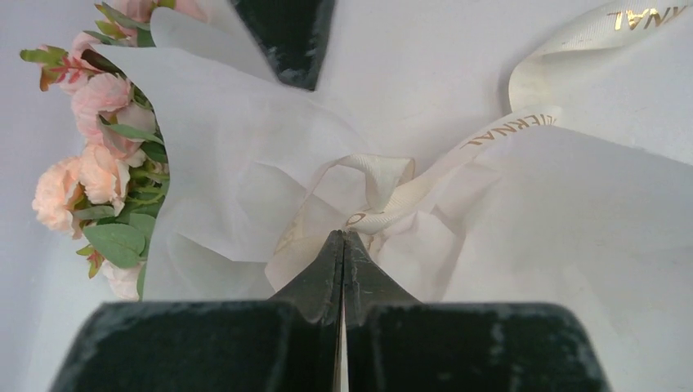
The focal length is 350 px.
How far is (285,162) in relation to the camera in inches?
6.59

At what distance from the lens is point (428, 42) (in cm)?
24.5

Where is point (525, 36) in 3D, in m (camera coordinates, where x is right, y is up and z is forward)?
(0.110, 0.100, 0.216)

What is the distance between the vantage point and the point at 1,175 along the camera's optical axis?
40.4cm

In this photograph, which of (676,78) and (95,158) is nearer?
(676,78)

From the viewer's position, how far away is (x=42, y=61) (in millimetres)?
272

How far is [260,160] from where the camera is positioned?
175 mm

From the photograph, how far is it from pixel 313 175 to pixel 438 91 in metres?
0.125

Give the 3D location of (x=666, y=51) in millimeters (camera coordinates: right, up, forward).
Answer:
(167, 77, 182)

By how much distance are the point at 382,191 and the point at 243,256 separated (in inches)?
3.30

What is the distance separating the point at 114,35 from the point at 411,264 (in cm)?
30.4

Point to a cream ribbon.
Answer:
(458, 155)

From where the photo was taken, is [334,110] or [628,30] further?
[334,110]

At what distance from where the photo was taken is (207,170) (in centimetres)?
19.0

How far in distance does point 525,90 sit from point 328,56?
0.499ft

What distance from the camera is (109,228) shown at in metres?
0.289

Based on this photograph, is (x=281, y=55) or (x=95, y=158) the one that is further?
(x=95, y=158)

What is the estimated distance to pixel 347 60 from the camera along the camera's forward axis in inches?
10.85
